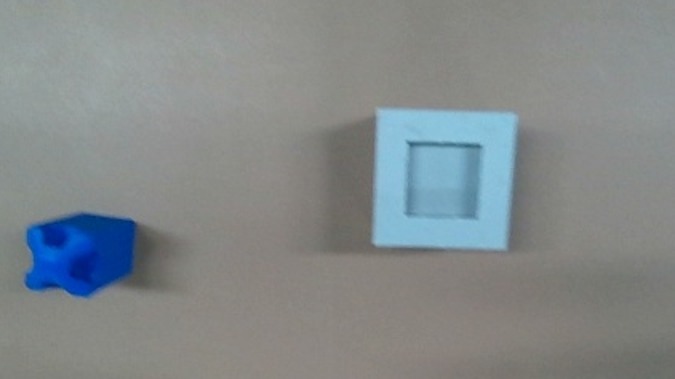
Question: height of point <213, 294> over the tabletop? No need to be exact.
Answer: It's 0 centimeters up.

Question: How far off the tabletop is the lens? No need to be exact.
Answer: The camera is at 49 centimeters.

